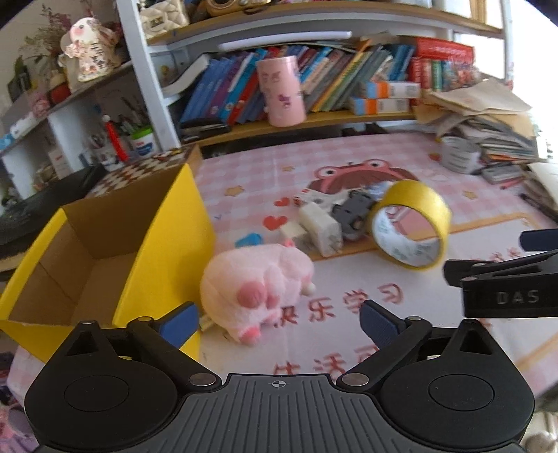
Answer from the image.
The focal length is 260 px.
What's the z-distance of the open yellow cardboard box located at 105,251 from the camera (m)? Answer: Close to 0.35 m.
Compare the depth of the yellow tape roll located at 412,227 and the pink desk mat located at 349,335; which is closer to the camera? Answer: Looks like the pink desk mat.
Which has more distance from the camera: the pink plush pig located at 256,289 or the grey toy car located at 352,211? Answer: The grey toy car is deeper.
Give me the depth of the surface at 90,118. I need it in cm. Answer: Roughly 69 cm.
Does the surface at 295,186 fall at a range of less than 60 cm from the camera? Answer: Yes.
